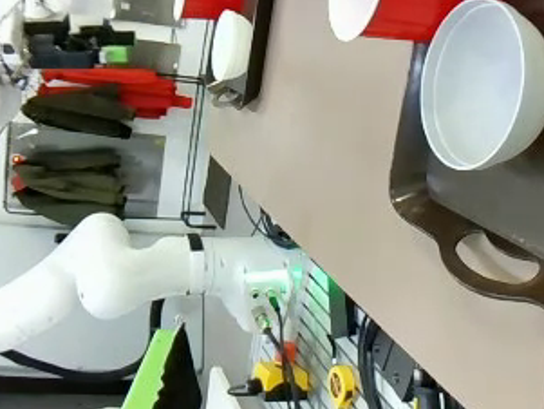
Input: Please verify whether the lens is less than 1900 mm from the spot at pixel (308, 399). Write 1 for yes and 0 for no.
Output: 1
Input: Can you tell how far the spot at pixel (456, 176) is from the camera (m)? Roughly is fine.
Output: 0.50 m
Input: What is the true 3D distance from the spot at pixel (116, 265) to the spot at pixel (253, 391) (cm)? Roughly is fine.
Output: 34 cm
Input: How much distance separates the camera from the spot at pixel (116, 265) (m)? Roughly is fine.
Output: 1.13 m
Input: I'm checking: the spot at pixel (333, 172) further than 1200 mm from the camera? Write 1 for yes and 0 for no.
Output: 0
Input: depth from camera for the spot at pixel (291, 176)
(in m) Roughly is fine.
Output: 0.86 m
